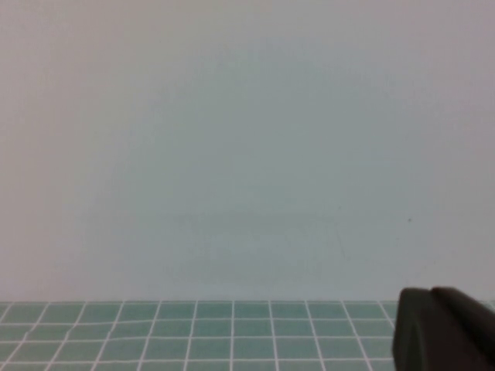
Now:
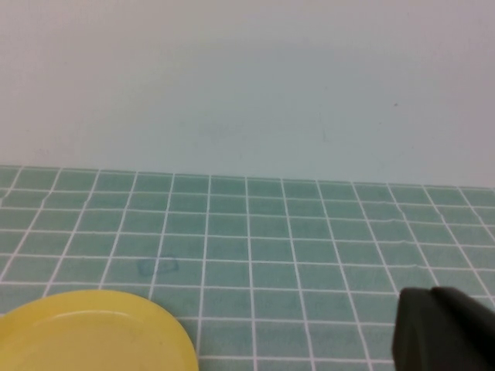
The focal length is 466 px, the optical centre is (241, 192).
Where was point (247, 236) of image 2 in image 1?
[274, 359]
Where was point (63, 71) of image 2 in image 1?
[95, 207]
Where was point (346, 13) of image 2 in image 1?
[349, 139]
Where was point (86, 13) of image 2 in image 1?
[117, 154]
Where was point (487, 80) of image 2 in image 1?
[494, 191]
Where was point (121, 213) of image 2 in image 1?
[143, 341]
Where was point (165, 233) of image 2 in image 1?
[188, 359]
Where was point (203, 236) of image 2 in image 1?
[228, 361]
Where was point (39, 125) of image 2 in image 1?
[68, 259]
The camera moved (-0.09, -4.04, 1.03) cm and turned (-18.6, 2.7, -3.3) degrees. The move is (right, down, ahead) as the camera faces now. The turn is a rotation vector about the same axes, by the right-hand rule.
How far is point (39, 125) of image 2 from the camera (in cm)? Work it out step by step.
Same point in image 1: (68, 259)
Lens distortion: small
With the camera's turn undone = (68, 259) rotated by (18.6, -2.7, 3.3) degrees = (41, 95)
Disparity in y = 95 − 125 = -30 px
Pixels from centre = 95 − 192 = -97 px
Depth = (focal length × move down − pixels from centre × move ahead) / disparity = (466 × (-4.04) − (-97) × 1.03) / (-30) = (-1882.64 − (-99.91)) / (-30) = -1782.73 / (-30) = 59.4 cm
